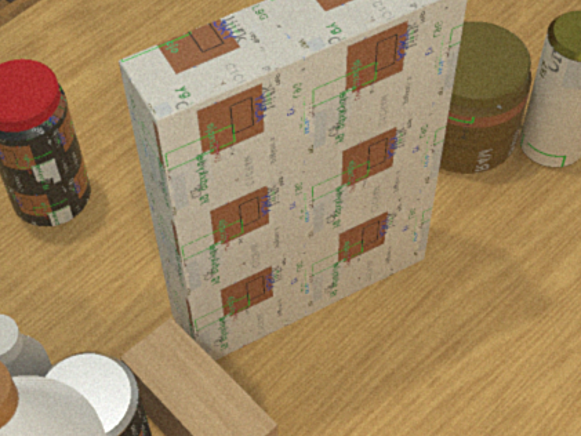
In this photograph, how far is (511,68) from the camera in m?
0.827

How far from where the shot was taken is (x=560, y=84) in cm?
81.1

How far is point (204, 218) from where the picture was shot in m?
0.647

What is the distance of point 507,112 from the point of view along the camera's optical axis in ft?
2.719

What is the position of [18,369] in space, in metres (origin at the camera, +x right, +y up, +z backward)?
(-0.171, -0.095, -0.656)

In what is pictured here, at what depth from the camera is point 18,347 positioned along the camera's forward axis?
0.647 m

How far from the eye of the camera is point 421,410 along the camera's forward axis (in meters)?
0.771

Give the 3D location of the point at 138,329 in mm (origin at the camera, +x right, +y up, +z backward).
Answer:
(-117, -86, -811)

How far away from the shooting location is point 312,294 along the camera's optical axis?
0.793 metres

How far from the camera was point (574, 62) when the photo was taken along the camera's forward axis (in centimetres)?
78.8

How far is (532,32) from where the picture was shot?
3.223 feet
